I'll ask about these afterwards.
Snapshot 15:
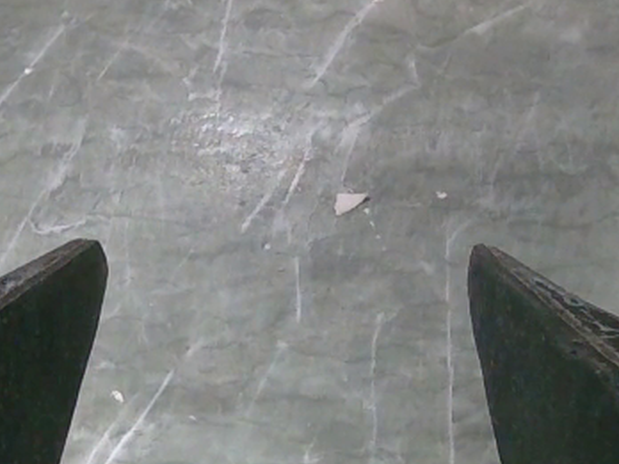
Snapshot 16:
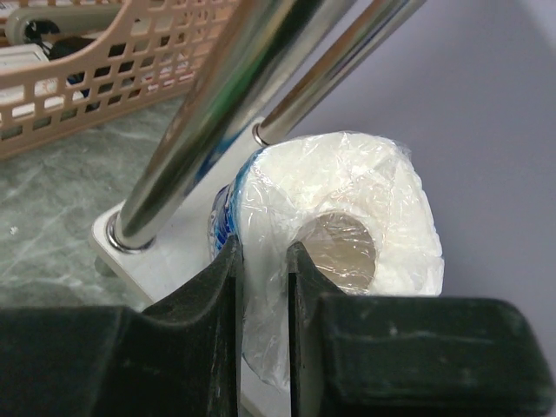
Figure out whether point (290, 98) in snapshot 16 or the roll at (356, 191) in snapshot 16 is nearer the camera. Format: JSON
{"answer": "roll at (356, 191) in snapshot 16"}
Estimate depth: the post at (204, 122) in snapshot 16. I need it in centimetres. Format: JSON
{"answer_cm": 12.5}
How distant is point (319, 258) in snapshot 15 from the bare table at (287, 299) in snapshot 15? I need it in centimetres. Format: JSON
{"answer_cm": 1.6}
